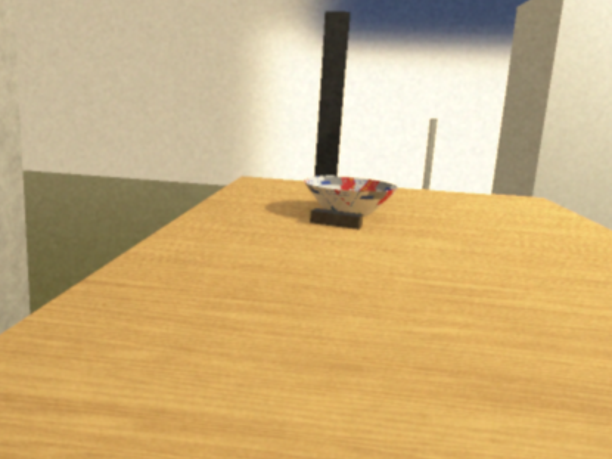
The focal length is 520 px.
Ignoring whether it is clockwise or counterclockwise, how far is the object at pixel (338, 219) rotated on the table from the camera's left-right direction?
18 deg

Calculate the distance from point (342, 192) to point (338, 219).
5 centimeters

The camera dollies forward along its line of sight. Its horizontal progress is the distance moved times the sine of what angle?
76 deg

